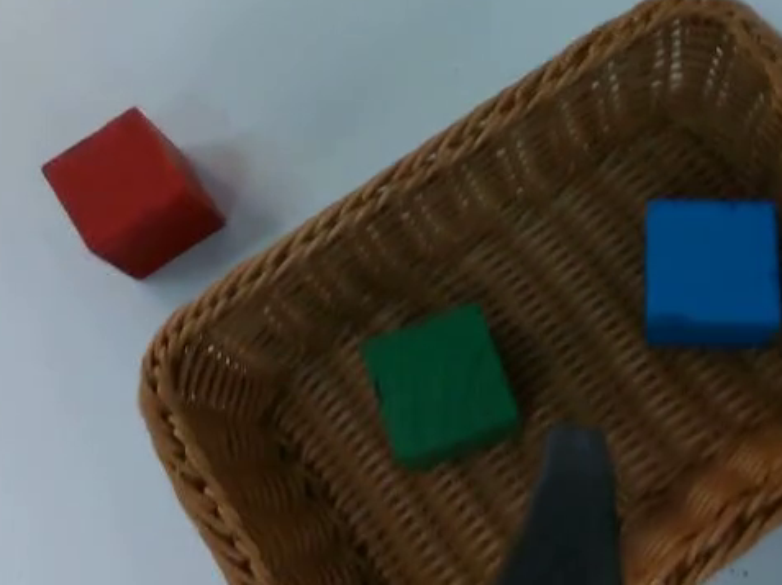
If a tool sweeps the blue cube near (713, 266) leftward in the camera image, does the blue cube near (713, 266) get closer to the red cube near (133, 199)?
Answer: Yes.
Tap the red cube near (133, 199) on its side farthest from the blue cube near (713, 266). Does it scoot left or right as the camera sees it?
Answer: Right.
